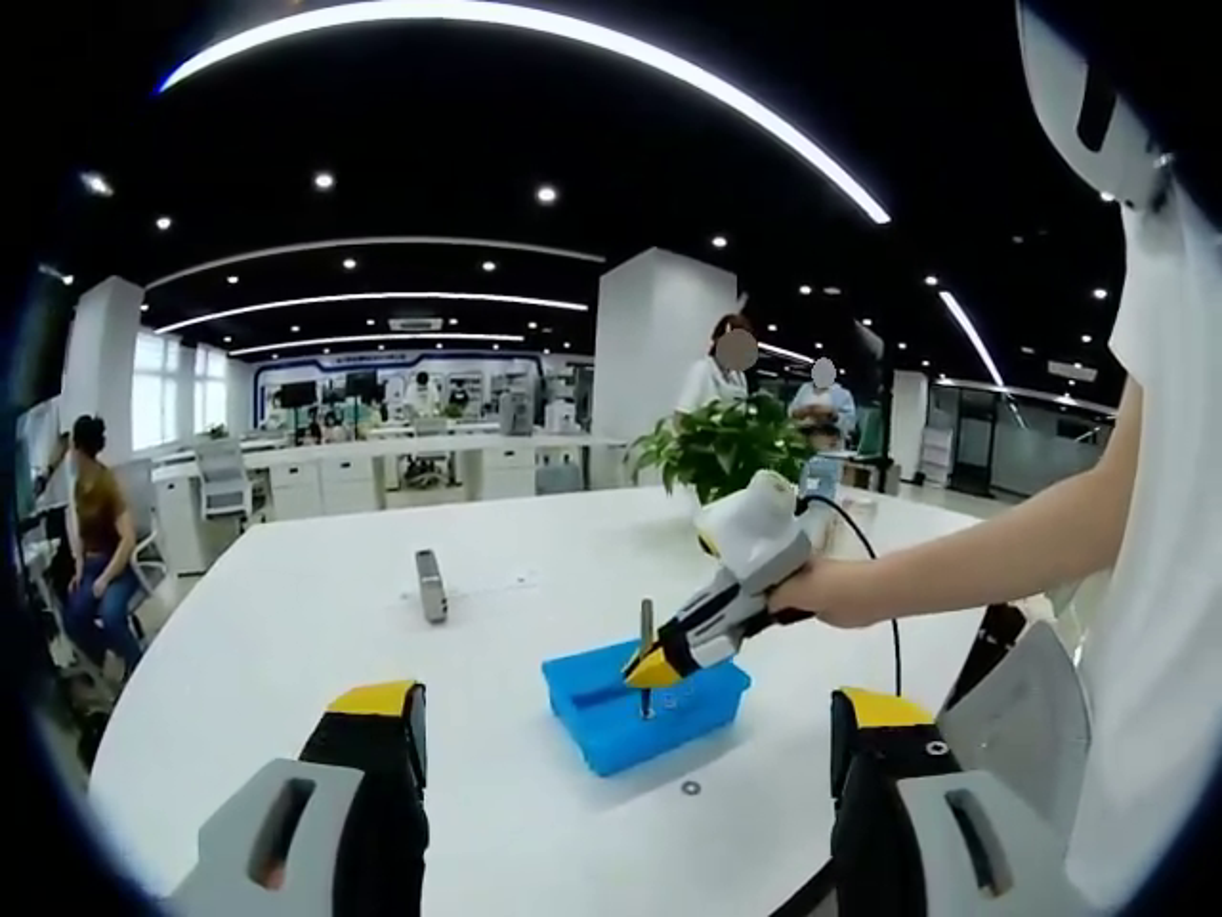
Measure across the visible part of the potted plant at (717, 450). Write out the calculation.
Actual span ≈ 31.6 cm
Endpoints: (655, 466), (797, 430)
Span in pixels = √((797 - 655)² + (466 - 430)²) = 146 px
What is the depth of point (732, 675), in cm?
35.8
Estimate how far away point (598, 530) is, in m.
0.928
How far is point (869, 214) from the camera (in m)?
1.694
